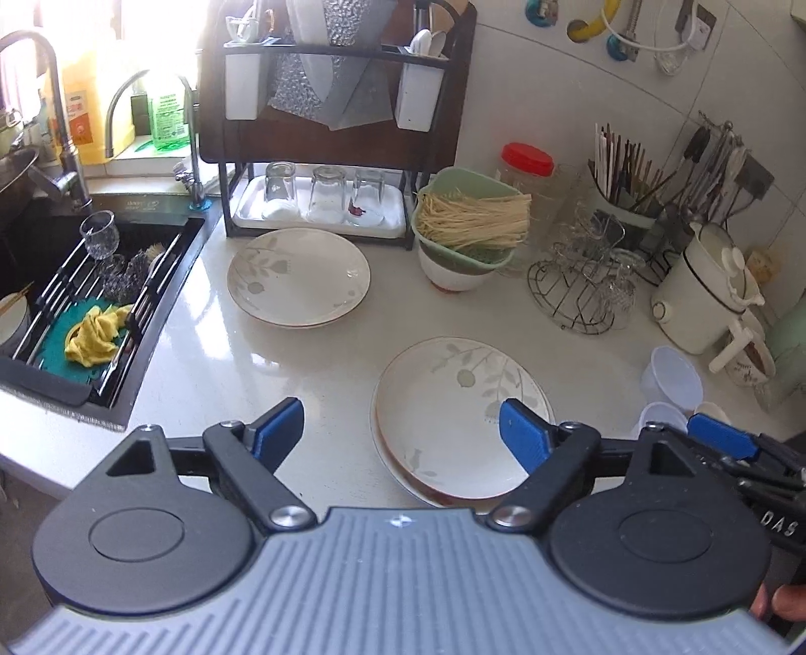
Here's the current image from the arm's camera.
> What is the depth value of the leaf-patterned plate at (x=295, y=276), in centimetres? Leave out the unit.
49.6
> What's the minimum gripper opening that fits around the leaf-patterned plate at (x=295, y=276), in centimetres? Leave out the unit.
18.3
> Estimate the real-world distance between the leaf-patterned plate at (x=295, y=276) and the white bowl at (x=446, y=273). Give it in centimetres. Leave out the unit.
20.1
